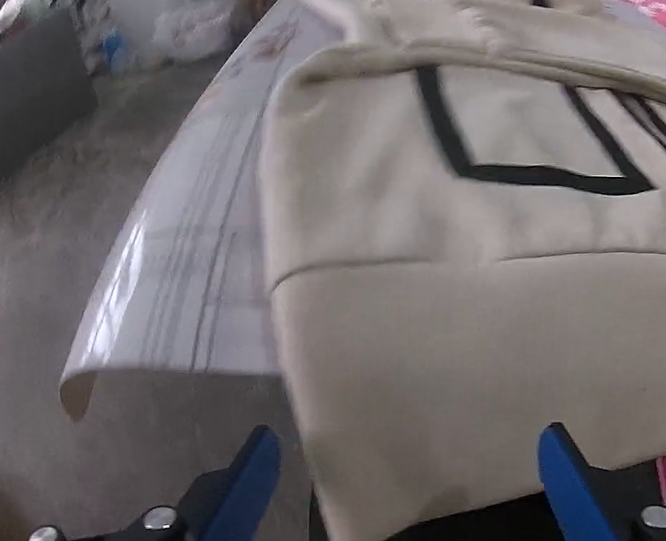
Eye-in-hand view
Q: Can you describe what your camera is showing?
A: A cream-coloured fabric item with black lines on it lies over the edge of a surface with a glossy, pale striped cover, above a grey floor, with two blue-tipped gripper fingers at the bottom.
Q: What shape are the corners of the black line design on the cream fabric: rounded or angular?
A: Angular
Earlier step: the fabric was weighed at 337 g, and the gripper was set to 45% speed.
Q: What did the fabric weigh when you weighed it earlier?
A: 337 g
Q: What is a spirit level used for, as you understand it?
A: A spirit level is used to check whether a surface is perfectly horizontal or vertical.
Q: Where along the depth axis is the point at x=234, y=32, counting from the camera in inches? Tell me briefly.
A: About 60.6 inches from the camera.
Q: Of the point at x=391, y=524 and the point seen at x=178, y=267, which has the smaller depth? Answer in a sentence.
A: The point at x=391, y=524 sits closer.
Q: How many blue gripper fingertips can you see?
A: You can see two blue gripper fingertips.
